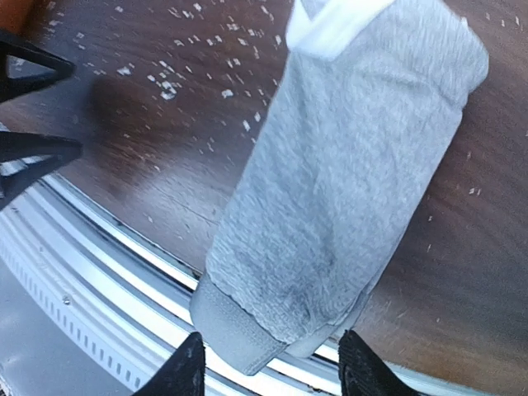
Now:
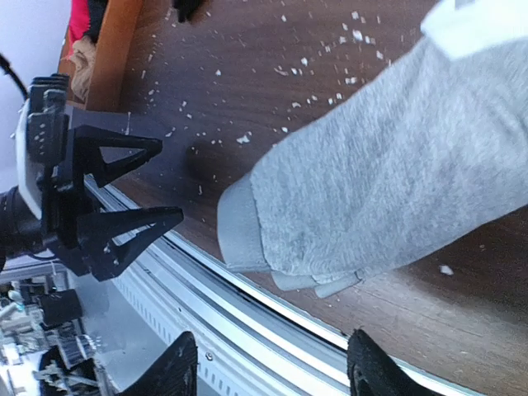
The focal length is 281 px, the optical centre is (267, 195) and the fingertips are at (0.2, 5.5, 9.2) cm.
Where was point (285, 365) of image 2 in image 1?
[136, 305]
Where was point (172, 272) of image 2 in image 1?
[39, 210]
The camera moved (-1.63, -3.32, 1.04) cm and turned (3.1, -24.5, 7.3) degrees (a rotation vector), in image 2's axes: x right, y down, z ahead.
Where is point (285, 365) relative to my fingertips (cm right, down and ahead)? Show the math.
In image 1: (136, 305)
Lens distortion: too large to triangulate
Estimated depth ≈ 19.7 cm
Right of the camera ≈ 1.5 cm
Down from the camera ≈ 13.7 cm
From the fingertips = (right, down, depth) - fingertips = (1.5, 13.7, 19.7) - (0.2, 5.5, 9.2) = (1.3, 8.2, 10.5) cm
Would the fingertips close on that exact spot? no
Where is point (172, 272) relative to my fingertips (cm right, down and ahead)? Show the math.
In image 1: (39, 210)
Lens distortion: noticeable, but triangulation still works here
Corrected for the turn = (39, 210) rotated by (-3.1, 24.5, -7.3) degrees = (197, 238)
Disparity in y = 238 - 272 = -34 px
Pixels from centre = 238 - 195 = 43 px
Depth = (focal length * move down - pixels from centre * move ahead) / disparity = (281 * (-3.32) - 43 * 1.04) / (-34) = (-932.92 - 44.72) / (-34) = -977.64 / (-34) = 28.8 cm
Right of the camera ≈ -10.5 cm
Down from the camera ≈ 8.4 cm
From the fingertips = (right, down, depth) - fingertips = (-10.5, 8.4, 28.8) - (0.2, 5.5, 9.2) = (-10.7, 2.9, 19.6) cm
Would the fingertips close on that exact spot? no
